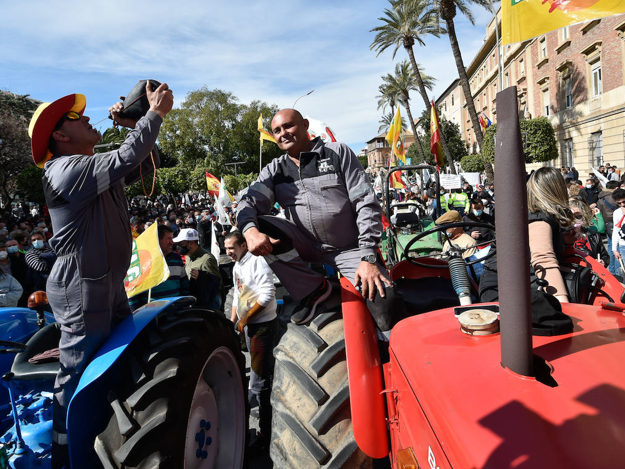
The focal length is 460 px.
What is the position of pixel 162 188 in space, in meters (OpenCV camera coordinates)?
(-10.28, -3.15, 31.32)

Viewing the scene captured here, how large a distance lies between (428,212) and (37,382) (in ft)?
28.7

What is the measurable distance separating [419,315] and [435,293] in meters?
0.68

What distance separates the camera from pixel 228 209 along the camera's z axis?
1331cm

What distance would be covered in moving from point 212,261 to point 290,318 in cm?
390

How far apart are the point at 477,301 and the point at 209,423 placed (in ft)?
5.65

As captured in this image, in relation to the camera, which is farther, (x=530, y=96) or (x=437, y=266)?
(x=530, y=96)

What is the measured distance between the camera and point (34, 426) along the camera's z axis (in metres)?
2.80

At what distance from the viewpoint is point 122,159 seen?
2.04 m

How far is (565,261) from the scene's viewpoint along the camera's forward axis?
10.2ft

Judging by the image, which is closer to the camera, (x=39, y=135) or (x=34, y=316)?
(x=39, y=135)

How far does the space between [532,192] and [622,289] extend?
838 millimetres

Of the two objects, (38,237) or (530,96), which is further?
(530,96)

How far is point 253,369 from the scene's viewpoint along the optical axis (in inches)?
165

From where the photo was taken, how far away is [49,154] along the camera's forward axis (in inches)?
92.3

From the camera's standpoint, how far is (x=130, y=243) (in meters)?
2.37

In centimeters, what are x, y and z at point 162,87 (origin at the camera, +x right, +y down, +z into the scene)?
(-74, -72, 224)

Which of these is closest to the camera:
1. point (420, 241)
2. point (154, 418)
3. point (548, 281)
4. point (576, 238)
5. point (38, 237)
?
point (154, 418)

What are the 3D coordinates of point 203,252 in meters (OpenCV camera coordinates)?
(-1.52, 0.24, 6.41)

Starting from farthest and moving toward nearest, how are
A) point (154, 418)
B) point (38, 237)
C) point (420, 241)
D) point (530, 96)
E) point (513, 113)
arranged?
point (530, 96)
point (38, 237)
point (420, 241)
point (154, 418)
point (513, 113)

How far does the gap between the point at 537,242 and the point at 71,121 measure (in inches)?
101

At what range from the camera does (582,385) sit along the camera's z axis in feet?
4.17

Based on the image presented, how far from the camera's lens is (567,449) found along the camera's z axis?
1.07 m
